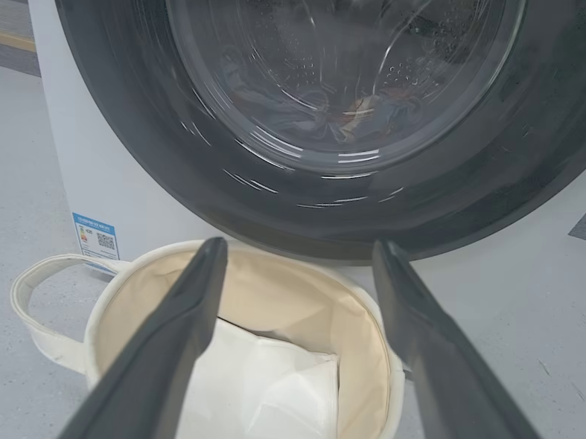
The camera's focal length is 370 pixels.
The spot at pixel x=252, y=261 is at a depth of 46.1 cm.
The camera sees the washing machine at x=83, y=172 at a depth of 47.1 cm.
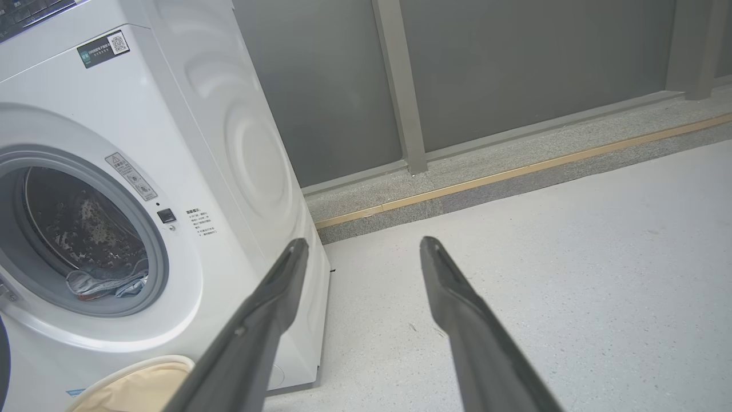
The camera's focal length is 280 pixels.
The white washing machine at x=240, y=149 is at a depth of 55.1 cm.
The camera sees the spot at pixel x=250, y=134 at a depth of 61.4 cm.
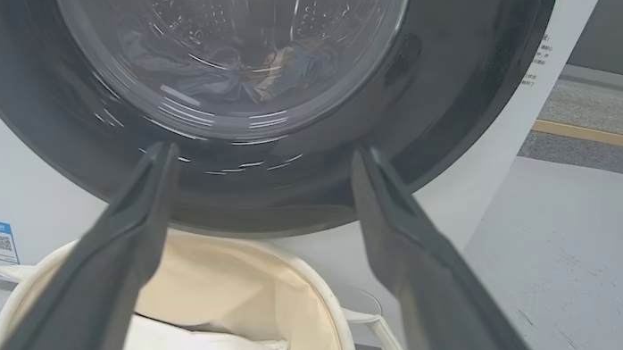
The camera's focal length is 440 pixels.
The clothes at x=266, y=71 is at a depth of 44.6 cm.
The camera sees the spot at pixel x=8, y=85 at a depth of 35.9 cm.
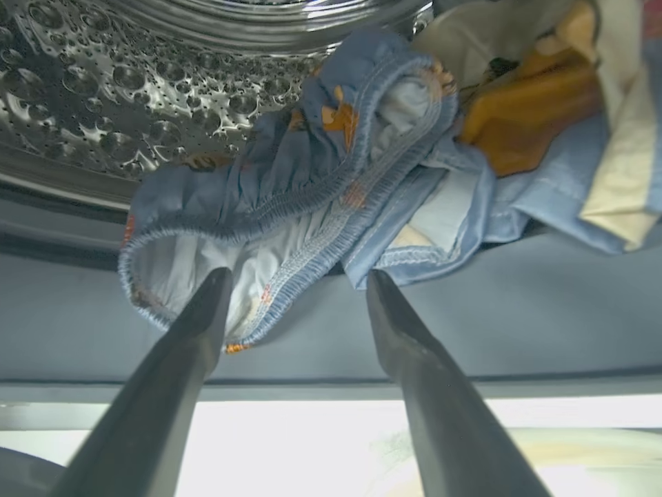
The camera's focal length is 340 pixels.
The clothes at x=299, y=172 is at a depth of 17.3 cm.
The camera sees the spot at pixel x=384, y=207 at a depth of 16.4 cm.
